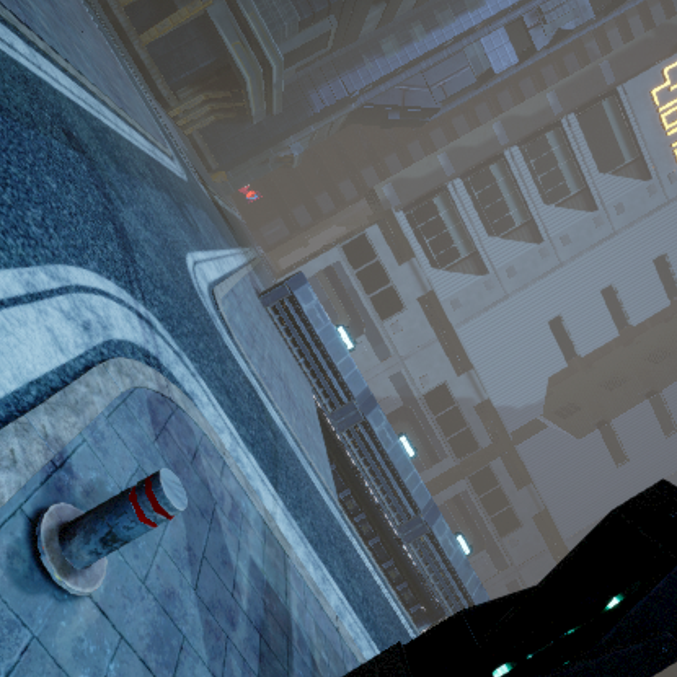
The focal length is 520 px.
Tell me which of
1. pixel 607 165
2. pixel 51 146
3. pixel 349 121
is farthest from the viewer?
pixel 607 165

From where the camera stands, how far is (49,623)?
7.44ft

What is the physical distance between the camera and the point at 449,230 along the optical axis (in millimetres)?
47344

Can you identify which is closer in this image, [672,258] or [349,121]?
[349,121]

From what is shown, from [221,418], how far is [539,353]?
48170 millimetres

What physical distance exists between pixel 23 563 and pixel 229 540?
243 centimetres

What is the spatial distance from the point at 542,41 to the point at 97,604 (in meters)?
47.8

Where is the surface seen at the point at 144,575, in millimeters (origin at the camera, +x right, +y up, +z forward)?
(-1128, -1381, 3109)

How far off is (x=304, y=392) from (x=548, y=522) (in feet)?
158

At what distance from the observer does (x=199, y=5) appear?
2533 cm

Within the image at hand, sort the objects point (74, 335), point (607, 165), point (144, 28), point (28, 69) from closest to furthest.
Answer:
point (74, 335) < point (28, 69) < point (144, 28) < point (607, 165)

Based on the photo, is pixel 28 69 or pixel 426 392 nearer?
pixel 28 69

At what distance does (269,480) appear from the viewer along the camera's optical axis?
6.96m

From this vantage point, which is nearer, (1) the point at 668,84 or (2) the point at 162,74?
(2) the point at 162,74

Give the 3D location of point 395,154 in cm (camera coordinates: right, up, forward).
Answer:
(661, 2104, 5901)

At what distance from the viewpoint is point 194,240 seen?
1252 cm

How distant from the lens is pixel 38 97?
6.52 meters

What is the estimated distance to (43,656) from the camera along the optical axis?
2149 mm

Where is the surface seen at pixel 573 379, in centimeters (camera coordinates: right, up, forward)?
(2864, -493, 6272)

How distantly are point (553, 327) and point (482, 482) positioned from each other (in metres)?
16.8

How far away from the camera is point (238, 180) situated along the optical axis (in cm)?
4149

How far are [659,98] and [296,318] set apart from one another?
46.0 meters

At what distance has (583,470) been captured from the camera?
5250 cm
